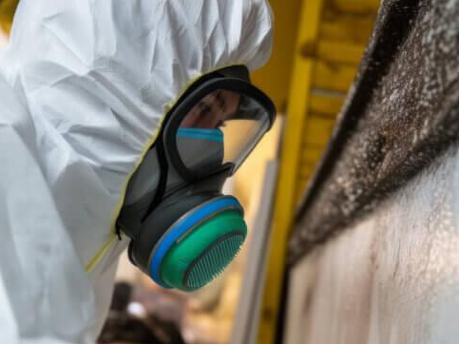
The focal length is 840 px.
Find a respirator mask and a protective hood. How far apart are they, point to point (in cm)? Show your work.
Respirator mask: at (195, 182), depth ≈ 83.9 cm
Protective hood: at (122, 50), depth ≈ 77.7 cm
Gap across the image ≈ 13.8 cm
Depth gap = 83.9 − 77.7 = 6.2 cm
Distance = √(gap across the image² + depth gap²) = √(13.8² + 6.2²) = 15.1 cm
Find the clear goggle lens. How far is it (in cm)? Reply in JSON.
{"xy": [219, 131], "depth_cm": 86.4}
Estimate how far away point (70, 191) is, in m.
0.78
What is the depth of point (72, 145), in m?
0.77
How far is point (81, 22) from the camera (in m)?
0.77
